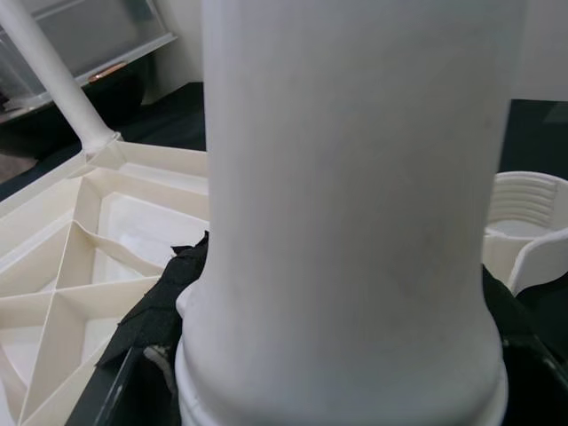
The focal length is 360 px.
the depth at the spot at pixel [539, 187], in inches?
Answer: Around 7.8 inches.
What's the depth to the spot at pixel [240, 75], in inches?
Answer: Approximately 2.4 inches.
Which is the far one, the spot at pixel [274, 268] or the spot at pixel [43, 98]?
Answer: The spot at pixel [43, 98] is the more distant one.
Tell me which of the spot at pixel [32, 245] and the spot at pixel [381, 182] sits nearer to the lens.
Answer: I'd say the spot at pixel [381, 182].
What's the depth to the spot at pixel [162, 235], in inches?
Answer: I'd say 12.0 inches.
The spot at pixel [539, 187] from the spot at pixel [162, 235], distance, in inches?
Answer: Roughly 10.5 inches.
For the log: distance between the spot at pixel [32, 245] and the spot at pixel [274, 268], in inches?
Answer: Best guess: 15.5 inches.
